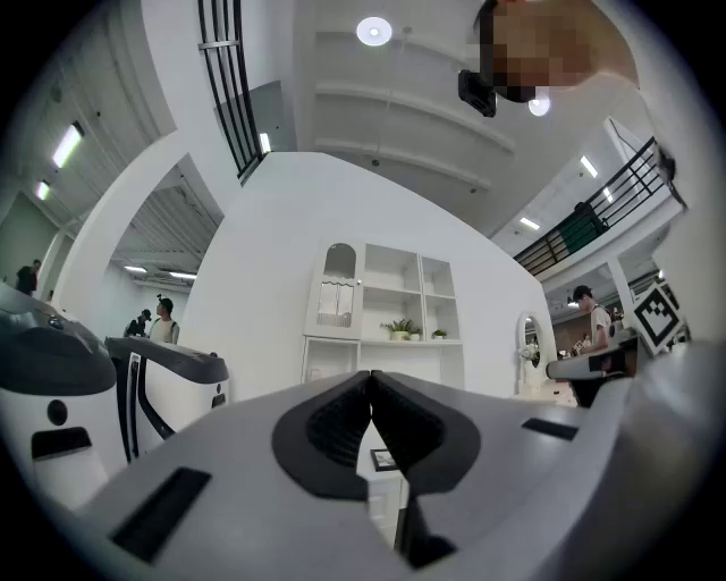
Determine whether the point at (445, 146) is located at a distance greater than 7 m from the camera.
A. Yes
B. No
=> B.
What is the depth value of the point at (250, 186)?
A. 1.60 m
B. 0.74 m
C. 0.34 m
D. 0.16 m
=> A.
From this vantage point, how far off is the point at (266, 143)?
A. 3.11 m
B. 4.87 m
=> A.
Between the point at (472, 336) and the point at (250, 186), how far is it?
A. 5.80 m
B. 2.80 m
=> B.
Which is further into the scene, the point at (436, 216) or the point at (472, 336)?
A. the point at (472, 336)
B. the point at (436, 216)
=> B.
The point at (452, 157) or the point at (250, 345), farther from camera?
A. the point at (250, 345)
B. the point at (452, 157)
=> B.
